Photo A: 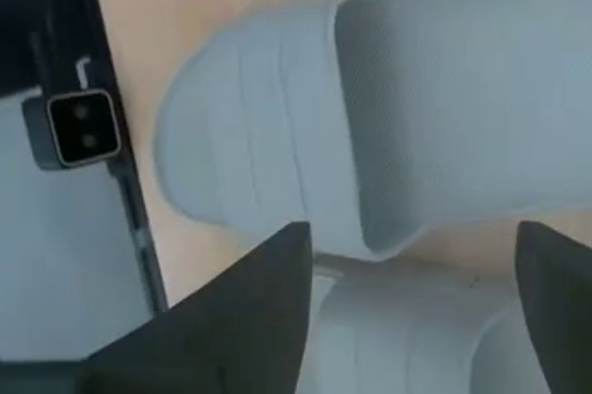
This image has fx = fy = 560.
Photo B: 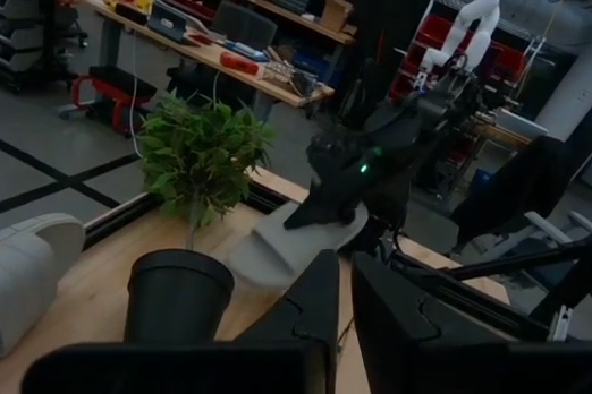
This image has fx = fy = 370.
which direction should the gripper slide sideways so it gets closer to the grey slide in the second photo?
left
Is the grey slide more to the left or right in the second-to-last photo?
right
